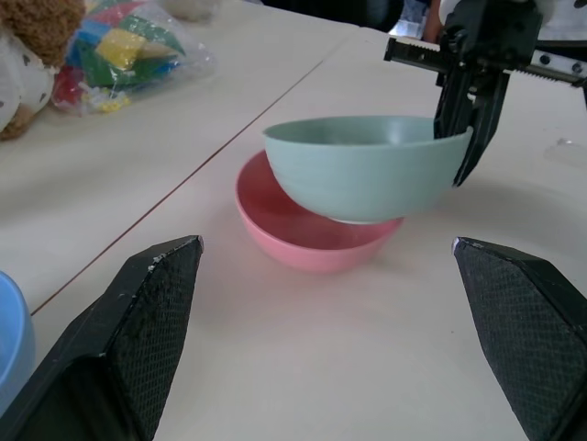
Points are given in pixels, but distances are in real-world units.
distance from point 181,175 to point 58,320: 0.153 m
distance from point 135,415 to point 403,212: 0.165 m
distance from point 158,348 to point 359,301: 0.191 m
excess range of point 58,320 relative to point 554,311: 0.162 m
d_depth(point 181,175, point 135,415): 0.265 m
